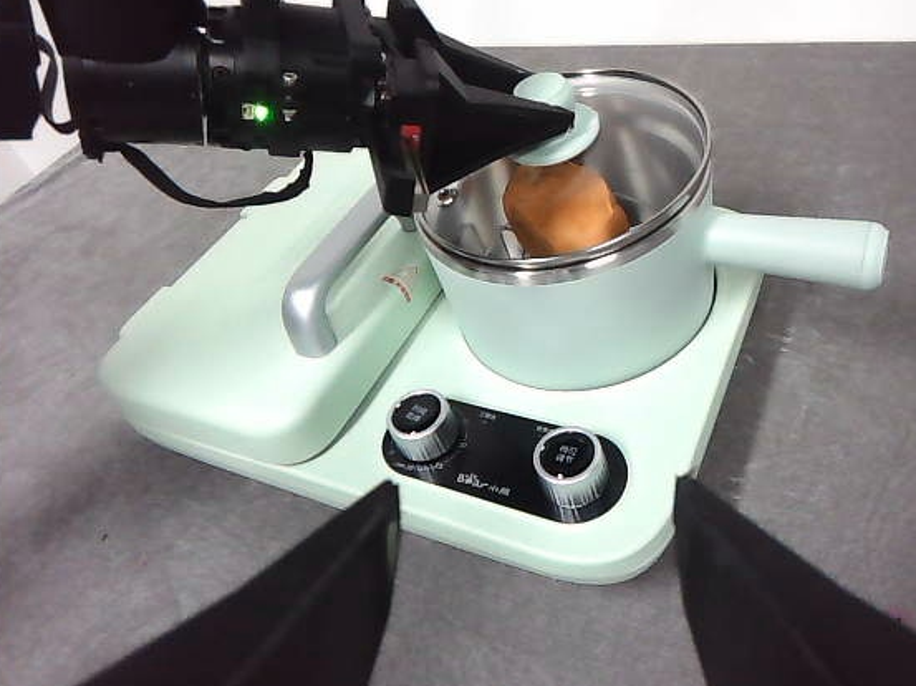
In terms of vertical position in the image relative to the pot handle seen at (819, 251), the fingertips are further down.
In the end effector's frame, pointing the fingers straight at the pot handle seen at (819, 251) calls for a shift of 13.2 centimeters to the right and 2.2 centimeters down.
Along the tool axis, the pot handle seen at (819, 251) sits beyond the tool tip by 23.1 centimeters.
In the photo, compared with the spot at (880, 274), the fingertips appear lower.
